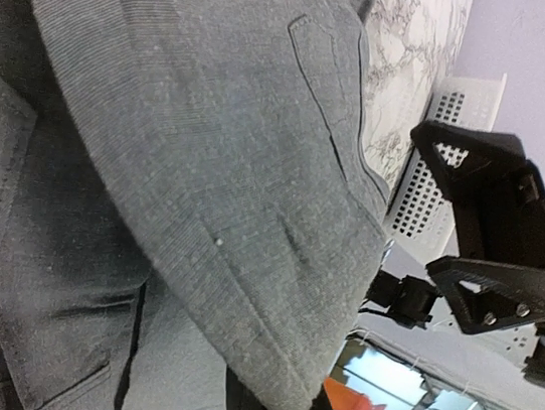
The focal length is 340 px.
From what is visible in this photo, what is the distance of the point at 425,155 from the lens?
7.25 inches

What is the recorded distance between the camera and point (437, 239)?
17.97 inches

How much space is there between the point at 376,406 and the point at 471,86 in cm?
82.4

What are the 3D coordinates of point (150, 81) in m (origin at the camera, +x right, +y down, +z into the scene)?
(-0.028, -0.028, 0.071)

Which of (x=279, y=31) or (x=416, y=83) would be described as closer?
(x=279, y=31)

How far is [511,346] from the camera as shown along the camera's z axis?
405 millimetres

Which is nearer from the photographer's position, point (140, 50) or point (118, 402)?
point (140, 50)

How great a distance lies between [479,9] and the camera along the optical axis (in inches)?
22.88

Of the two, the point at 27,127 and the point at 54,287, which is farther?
the point at 54,287

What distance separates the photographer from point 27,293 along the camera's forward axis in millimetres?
79

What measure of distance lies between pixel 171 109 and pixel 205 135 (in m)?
0.014

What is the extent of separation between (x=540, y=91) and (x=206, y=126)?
2.575 ft

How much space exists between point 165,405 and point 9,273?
14.3cm

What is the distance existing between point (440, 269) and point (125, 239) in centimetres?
12.5

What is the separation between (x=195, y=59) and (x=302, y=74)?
0.058 m

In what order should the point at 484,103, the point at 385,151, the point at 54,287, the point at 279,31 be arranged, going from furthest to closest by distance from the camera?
the point at 484,103
the point at 385,151
the point at 279,31
the point at 54,287

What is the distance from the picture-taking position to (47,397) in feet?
0.288

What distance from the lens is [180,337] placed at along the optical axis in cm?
16.1

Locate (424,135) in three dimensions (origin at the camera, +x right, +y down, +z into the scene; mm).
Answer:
(83, -38, 170)

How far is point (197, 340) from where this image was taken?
17.8 centimetres

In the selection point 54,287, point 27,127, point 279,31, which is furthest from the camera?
point 279,31

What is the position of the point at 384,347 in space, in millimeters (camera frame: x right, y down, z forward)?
(290, 371, 800)

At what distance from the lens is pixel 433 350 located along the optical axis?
0.729 metres
